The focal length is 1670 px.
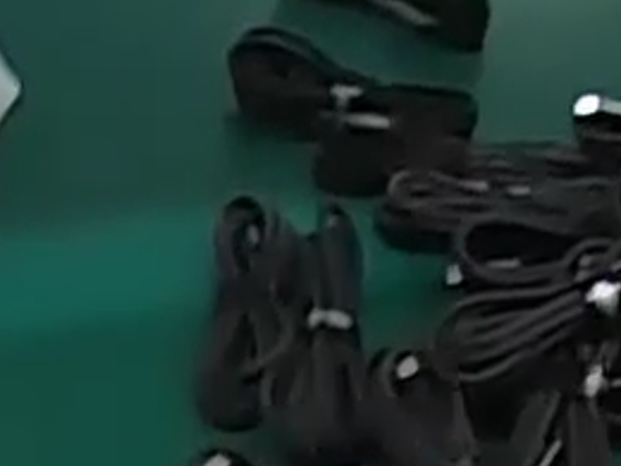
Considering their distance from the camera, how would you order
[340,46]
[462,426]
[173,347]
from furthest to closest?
[340,46] → [173,347] → [462,426]

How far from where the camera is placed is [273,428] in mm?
547

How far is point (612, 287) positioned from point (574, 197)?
10.1 cm

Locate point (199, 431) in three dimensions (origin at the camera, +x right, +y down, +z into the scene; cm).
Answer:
(-3.8, 6.9, 57.4)

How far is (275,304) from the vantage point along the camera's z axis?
593 millimetres

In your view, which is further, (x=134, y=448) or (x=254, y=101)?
(x=254, y=101)

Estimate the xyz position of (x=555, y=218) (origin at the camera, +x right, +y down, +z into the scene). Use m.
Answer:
(0.091, -0.005, 0.623)

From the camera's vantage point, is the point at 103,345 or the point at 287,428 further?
the point at 103,345

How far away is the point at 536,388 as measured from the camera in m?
0.550

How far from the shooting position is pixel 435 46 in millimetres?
786

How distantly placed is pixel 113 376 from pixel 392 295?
0.382 feet

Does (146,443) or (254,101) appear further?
(254,101)

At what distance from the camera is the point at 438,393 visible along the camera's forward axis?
1.779 ft

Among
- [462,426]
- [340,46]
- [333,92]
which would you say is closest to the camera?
[462,426]

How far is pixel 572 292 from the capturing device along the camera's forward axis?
1.800ft

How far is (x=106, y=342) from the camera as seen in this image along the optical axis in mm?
603

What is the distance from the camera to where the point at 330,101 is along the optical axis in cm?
70.4

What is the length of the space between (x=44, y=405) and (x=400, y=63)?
0.930 feet

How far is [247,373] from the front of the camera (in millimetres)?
554

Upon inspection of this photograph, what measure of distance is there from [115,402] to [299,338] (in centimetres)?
6.9

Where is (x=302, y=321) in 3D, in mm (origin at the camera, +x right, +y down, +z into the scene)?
(-3, 31, 582)

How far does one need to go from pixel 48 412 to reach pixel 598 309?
0.630 ft

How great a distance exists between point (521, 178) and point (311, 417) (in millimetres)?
164
